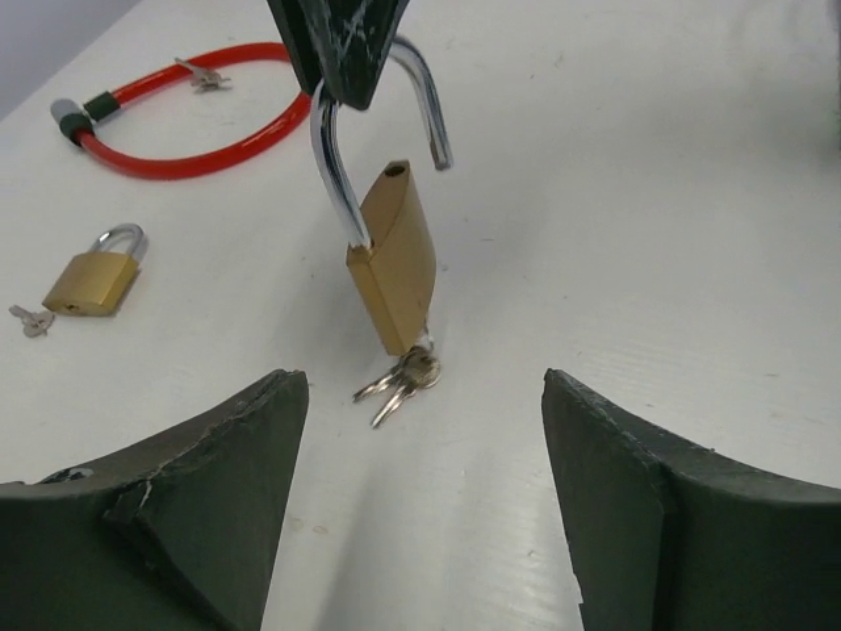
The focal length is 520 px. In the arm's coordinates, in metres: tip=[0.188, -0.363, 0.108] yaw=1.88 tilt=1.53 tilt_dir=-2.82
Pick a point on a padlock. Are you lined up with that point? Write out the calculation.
Padlock: pixel (92, 285)
Going straight down, the gripper lands at: (463, 484)
Error right in the picture ≈ -0.223 m
Error up in the picture ≈ 0.129 m
Picture right, in the arm's axes = (cos(yaw), sin(yaw)) = (cos(1.88), sin(1.88)) = (-0.304, 0.953)
Picture up, in the arm's axes = (-sin(yaw), cos(yaw)) = (-0.953, -0.304)
Move = error right × picture right + error up × picture up = -0.223 × (-0.304, 0.953) + 0.129 × (-0.953, -0.304) = (-0.055, -0.252) m
Goal = tip + move = (0.188, -0.363) + (-0.055, -0.252) = (0.133, -0.615) m
Length of the move = √((-0.055)² + (-0.252)²) = 0.258 m
Lined up (within 0.02 m)? 0.258 ≥ 0.02, so no
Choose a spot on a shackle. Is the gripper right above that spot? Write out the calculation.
Shackle: pixel (404, 53)
Going straight down, the gripper lands at: (463, 484)
Error right in the picture ≈ 0.004 m
Error up in the picture ≈ 0.088 m
Picture right, in the arm's axes = (cos(yaw), sin(yaw)) = (cos(1.88), sin(1.88)) = (-0.304, 0.953)
Picture up, in the arm's axes = (-sin(yaw), cos(yaw)) = (-0.953, -0.304)
Move = error right × picture right + error up × picture up = 0.004 × (-0.304, 0.953) + 0.088 × (-0.953, -0.304) = (-0.085, -0.023) m
Goal = tip + move = (0.188, -0.363) + (-0.085, -0.023) = (0.103, -0.386) m
Length of the move = √((-0.085)² + (-0.023)²) = 0.088 m
Lined up (within 0.02 m)? 0.088 ≥ 0.02, so no
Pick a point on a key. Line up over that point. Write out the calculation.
Key: pixel (36, 322)
Going straight down, the gripper lands at: (463, 484)
Error right in the picture ≈ -0.267 m
Error up in the picture ≈ 0.116 m
Picture right, in the arm's axes = (cos(yaw), sin(yaw)) = (cos(1.88), sin(1.88)) = (-0.304, 0.953)
Picture up, in the arm's axes = (-sin(yaw), cos(yaw)) = (-0.953, -0.304)
Move = error right × picture right + error up × picture up = -0.267 × (-0.304, 0.953) + 0.116 × (-0.953, -0.304) = (-0.029, -0.290) m
Goal = tip + move = (0.188, -0.363) + (-0.029, -0.290) = (0.159, -0.653) m
Length of the move = √((-0.029)² + (-0.290)²) = 0.291 m
Lined up before the move (within 0.02 m)? 0.291 ≥ 0.02, so no
